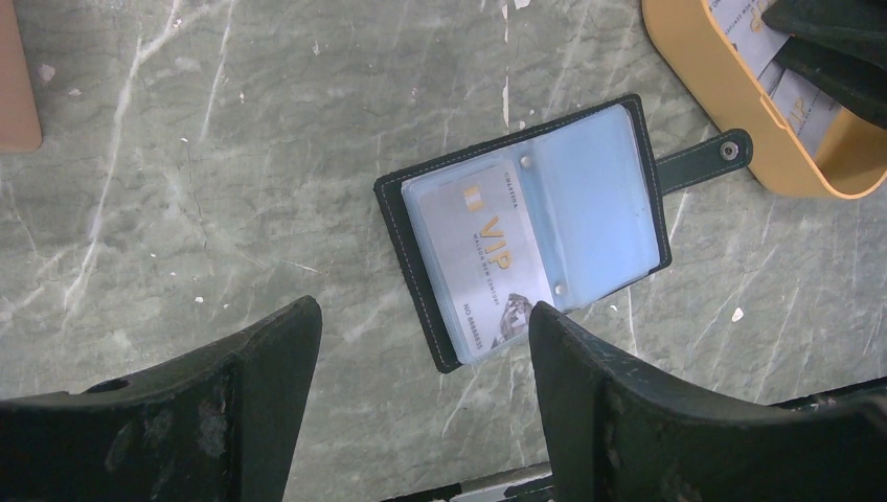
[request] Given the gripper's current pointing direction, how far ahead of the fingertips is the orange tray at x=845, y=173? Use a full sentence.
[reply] Projected onto the approach axis, the distance from the fingertips to the orange tray at x=845, y=173 comes to 13.8 centimeters.
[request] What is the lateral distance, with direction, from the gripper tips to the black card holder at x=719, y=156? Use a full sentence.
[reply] Relative to the jaws, the side-to-side position of the black card holder is 15.7 centimeters to the right.
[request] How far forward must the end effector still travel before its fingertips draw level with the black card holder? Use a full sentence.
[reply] Looking down the gripper's axis, the fingertips are behind the black card holder by 11.7 centimeters.
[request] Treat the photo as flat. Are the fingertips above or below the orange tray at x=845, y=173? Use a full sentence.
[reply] In the photo, the fingertips are below the orange tray at x=845, y=173.
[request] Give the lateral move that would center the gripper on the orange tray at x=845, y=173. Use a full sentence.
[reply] Compared with the fingertips, the orange tray at x=845, y=173 sits off to the side by 25.8 centimeters to the right.
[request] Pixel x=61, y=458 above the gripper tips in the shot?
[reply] No.
